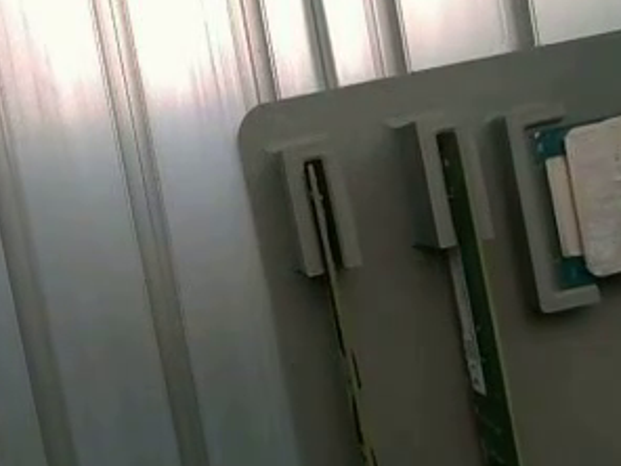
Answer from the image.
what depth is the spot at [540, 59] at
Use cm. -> Roughly 25.0cm from the viewpoint.
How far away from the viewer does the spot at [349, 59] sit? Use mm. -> 249mm or so.
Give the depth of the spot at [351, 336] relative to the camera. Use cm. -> It's 24.4cm away.
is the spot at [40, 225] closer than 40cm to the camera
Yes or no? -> Yes
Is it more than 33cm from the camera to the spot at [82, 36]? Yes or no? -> No
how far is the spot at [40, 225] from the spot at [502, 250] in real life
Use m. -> About 0.136m apart.
